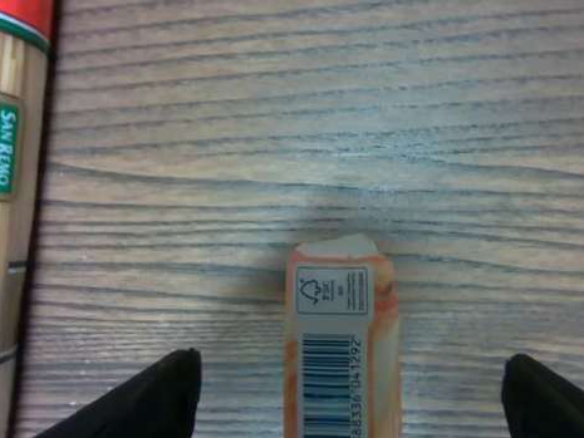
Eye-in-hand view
Q: Aligning with the barcode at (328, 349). Lateral correction? Vertical correction, in cm?
A: Left: 0.6 centimetres and up: 0.8 centimetres.
